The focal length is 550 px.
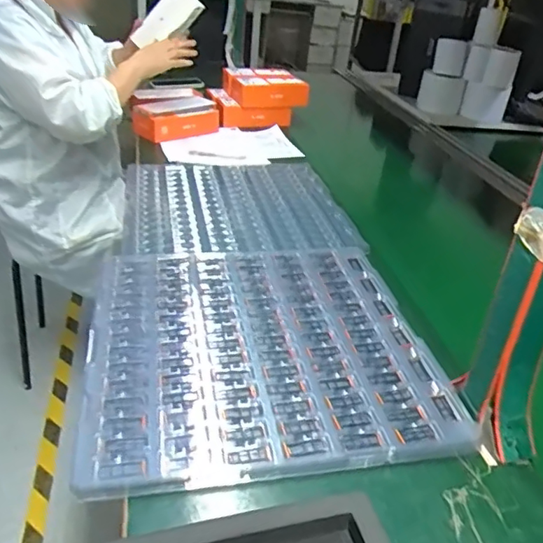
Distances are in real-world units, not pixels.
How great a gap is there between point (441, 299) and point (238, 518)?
6.295ft

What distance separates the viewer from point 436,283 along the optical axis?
2.207m

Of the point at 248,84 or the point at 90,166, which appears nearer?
the point at 90,166

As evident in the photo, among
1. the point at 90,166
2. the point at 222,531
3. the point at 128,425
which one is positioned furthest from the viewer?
the point at 90,166

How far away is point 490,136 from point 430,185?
11.77 inches

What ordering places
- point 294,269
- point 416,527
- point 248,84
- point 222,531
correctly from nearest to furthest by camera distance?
1. point 222,531
2. point 416,527
3. point 294,269
4. point 248,84

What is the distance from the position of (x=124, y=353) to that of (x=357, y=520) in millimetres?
325

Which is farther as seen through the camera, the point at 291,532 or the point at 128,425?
the point at 128,425

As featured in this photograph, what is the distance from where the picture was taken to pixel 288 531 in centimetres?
45.2

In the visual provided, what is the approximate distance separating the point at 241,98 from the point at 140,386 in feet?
3.521

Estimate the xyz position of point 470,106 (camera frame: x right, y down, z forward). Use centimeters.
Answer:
(65.0, -53.8, 177.4)

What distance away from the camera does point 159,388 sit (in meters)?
0.586

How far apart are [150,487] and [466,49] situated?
166.9 cm

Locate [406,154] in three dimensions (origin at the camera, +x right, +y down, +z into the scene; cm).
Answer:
(49.3, -42.7, 198.8)

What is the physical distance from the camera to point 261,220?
39.66 inches

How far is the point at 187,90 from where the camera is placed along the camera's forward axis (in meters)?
1.660

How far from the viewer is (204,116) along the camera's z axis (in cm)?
143.3

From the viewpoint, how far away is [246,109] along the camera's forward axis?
1.505m

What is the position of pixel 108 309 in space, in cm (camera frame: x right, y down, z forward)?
(-20.7, 4.8, 71.0)

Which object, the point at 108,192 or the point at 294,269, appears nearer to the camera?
the point at 294,269

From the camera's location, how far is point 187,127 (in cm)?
142.7

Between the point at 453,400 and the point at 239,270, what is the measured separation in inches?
13.95

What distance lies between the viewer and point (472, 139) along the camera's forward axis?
5.972 feet
